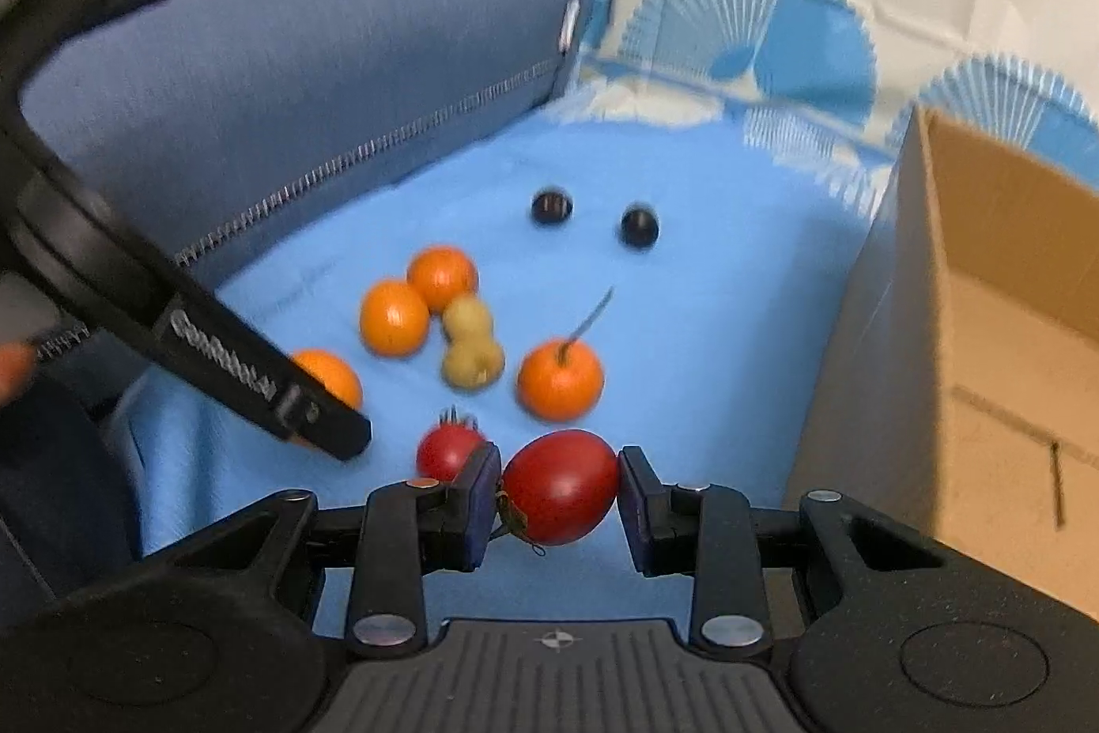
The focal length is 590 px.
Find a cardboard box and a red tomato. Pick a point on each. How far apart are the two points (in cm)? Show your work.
Cardboard box: pixel (1040, 360), depth ~ 28.5 cm
Red tomato: pixel (560, 486), depth ~ 13.2 cm
Offset in the image plane ~ 30.9 cm
Depth offset = 28.5 - 13.2 = 15.3 cm
Straight-line distance = sqrt(offset in the image plane**2 + depth offset**2) = sqrt(30.9**2 + 15.3**2) = 34.5 cm
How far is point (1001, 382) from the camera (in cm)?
26.9
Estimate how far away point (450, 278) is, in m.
0.304
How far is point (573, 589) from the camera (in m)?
0.209
